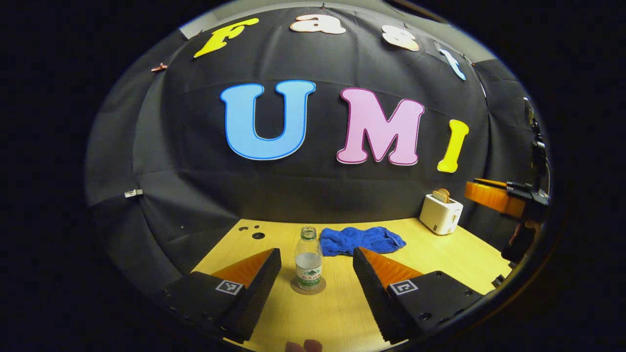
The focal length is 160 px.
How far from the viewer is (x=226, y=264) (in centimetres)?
35.2

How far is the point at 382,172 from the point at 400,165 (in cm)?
8.8

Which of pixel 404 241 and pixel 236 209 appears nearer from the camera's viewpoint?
pixel 404 241

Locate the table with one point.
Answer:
(454, 259)

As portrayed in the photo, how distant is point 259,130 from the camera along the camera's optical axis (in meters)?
0.453

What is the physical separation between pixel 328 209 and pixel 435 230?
0.507m

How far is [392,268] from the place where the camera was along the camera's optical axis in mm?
92

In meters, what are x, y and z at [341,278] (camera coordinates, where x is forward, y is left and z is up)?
(0.343, -0.075, -0.309)

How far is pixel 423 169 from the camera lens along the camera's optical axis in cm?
54.9

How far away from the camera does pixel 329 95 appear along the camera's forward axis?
0.438 meters

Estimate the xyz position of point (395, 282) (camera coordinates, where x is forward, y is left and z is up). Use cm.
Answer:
(7.2, -5.5, -7.8)

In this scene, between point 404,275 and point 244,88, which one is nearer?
point 404,275

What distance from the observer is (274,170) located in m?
0.512

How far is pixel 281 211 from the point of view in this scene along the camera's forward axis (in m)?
0.602

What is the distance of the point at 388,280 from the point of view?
0.076 meters

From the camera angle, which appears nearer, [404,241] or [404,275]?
[404,275]

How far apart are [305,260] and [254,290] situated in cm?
22.7

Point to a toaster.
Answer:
(441,213)

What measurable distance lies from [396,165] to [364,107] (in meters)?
0.268
